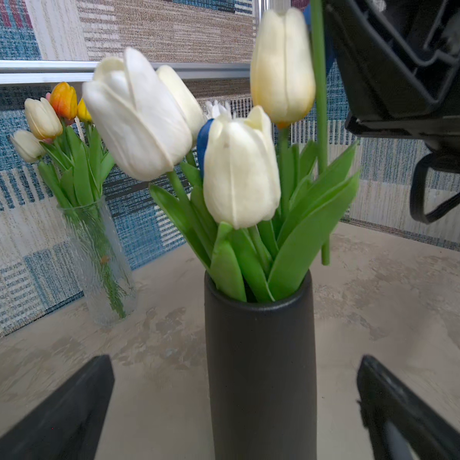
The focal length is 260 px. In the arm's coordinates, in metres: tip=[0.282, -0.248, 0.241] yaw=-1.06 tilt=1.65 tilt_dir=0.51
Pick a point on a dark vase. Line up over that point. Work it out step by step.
Dark vase: pixel (261, 358)
Where the gripper would land: below the picture
Error right in the picture ≈ 0.013 m
Error up in the picture ≈ 0.046 m
Picture right, in the arm's axes = (cos(yaw), sin(yaw)) = (cos(-1.06), sin(-1.06)) = (0.489, -0.872)
Picture up, in the arm's axes = (-sin(yaw), cos(yaw)) = (0.872, 0.489)
Move = error right × picture right + error up × picture up = 0.013 × (0.489, -0.872) + 0.046 × (0.872, 0.489) = (0.046, 0.011) m
New position = tip + move = (0.282, -0.248) + (0.046, 0.011) = (0.328, -0.237) m
Distance to move = √(0.046² + 0.011²) = 0.047 m
Lined up before the move (within 0.02 m)? 0.047 ≥ 0.02, so no
